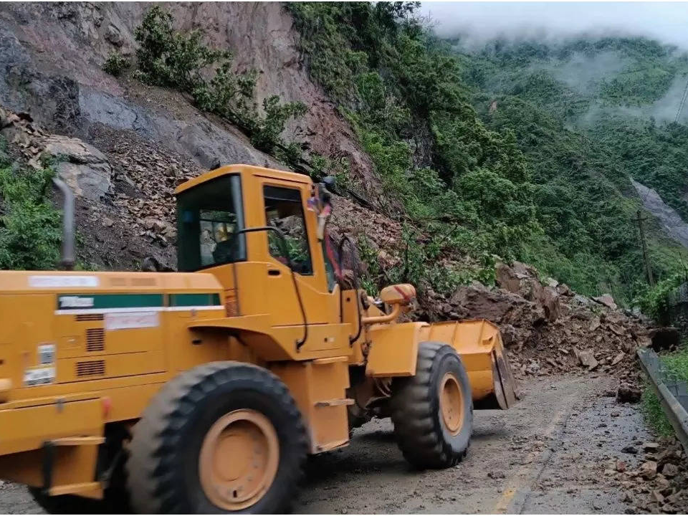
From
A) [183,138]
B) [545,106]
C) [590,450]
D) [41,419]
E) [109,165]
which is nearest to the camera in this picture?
[41,419]

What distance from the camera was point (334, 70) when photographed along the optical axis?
2637 centimetres

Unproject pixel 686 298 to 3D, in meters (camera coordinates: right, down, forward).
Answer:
(10.11, 1.19, 18.43)

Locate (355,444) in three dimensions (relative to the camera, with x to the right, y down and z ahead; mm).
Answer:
(142, 2341, 7980)

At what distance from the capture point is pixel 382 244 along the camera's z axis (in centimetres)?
1796

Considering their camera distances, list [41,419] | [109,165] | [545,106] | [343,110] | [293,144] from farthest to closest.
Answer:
[545,106]
[343,110]
[293,144]
[109,165]
[41,419]

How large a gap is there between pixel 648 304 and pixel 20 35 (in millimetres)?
21869

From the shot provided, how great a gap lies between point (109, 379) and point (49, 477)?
2.32 ft

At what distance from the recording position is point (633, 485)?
5.17m

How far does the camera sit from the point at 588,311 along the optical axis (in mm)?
19309

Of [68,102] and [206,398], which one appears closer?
[206,398]

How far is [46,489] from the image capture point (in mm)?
3933

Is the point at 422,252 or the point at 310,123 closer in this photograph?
the point at 422,252

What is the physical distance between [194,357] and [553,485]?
3242mm

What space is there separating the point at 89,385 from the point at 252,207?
73.5 inches

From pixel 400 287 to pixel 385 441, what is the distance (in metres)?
2.40

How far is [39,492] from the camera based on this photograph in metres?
4.34

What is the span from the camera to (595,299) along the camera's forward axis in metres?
22.6

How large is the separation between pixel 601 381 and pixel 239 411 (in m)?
11.0

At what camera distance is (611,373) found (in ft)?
47.7

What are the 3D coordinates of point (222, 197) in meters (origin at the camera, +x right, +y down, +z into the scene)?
(-1.03, -0.52, 5.47)

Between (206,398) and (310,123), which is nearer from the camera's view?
(206,398)

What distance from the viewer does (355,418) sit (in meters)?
6.55
